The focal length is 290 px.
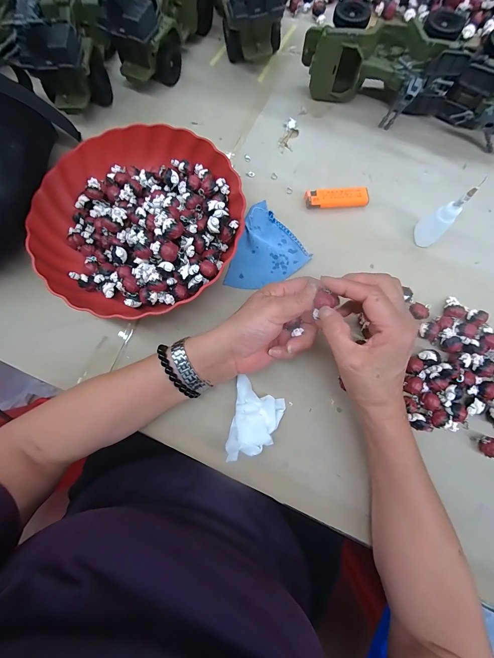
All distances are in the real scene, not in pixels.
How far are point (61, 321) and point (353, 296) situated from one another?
33.2 centimetres

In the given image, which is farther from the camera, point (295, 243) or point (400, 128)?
point (400, 128)

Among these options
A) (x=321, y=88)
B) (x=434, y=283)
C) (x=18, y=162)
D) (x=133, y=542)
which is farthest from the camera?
(x=321, y=88)

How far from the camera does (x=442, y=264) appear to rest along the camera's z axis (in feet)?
1.199

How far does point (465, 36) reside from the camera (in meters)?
0.433

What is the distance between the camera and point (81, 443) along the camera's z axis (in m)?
0.285

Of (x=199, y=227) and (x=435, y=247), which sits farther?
(x=435, y=247)

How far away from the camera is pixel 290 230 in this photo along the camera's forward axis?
365mm

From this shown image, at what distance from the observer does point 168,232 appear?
291 mm

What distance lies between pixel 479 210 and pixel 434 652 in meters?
0.479

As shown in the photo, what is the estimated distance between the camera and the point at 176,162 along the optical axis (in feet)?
1.185

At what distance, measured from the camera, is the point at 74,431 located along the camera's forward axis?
277 millimetres

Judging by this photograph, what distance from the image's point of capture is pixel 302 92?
421 mm

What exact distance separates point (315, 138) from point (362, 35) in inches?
4.40

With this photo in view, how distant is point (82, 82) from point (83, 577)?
529mm

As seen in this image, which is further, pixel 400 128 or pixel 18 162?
pixel 400 128

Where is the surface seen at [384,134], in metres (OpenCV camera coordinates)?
(0.196, -0.279, 0.409)

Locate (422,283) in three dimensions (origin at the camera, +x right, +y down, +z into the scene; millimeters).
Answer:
(220, -57, 358)

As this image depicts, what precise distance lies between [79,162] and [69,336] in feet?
0.714

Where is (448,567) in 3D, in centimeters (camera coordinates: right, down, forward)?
(17.5, 20.7, 24.9)

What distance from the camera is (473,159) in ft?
1.304

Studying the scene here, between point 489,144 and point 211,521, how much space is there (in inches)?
23.27

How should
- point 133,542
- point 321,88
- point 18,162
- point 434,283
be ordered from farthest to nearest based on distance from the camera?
1. point 321,88
2. point 434,283
3. point 18,162
4. point 133,542
